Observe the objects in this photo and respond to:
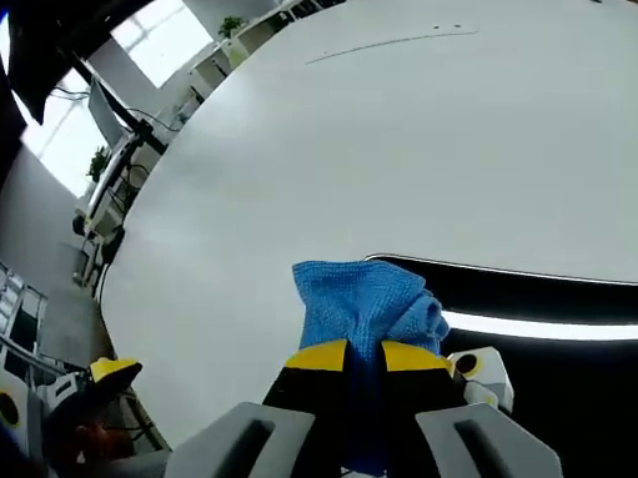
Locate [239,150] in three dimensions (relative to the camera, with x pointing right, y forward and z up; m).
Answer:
(-0.110, 0.328, 0.117)

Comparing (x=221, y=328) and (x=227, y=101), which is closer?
(x=221, y=328)

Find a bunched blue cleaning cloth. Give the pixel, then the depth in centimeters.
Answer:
[365, 306], 10.6 centimeters

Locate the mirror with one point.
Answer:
(561, 371)

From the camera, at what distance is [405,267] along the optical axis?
0.466ft

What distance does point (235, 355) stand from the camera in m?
0.18

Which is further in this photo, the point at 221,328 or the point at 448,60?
the point at 448,60

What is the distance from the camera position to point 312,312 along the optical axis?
118 millimetres

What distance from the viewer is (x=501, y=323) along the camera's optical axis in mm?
101

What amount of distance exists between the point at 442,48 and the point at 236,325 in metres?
0.38

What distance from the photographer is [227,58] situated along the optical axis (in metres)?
3.27

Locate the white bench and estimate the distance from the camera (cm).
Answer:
(436,134), 17.9 cm

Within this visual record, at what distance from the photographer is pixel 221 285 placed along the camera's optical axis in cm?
21.9

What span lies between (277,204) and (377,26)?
1.370ft

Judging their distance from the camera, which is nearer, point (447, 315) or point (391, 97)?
point (447, 315)

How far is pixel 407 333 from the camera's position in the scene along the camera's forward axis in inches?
3.92

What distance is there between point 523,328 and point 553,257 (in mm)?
45

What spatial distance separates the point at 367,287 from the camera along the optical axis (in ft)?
0.36

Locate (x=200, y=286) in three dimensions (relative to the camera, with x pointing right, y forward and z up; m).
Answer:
(-0.116, 0.235, -0.047)

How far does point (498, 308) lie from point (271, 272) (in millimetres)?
154
